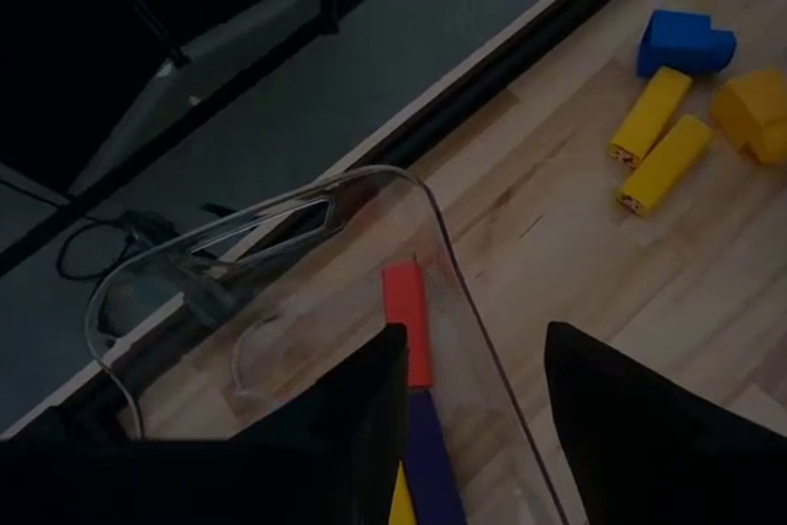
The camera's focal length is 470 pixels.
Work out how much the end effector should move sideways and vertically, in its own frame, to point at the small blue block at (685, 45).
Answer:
The gripper should go 15.4 cm to the right and 8.8 cm up.
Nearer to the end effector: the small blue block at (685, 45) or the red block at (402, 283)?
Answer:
The red block is closer.
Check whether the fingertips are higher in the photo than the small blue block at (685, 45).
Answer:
No.
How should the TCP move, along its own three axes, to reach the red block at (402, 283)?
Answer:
The TCP reaches the red block at (402, 283) after a tool-frame translation of 3.4 cm to the left, 5.5 cm down and 17.7 cm forward.
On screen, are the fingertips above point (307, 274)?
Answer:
No.
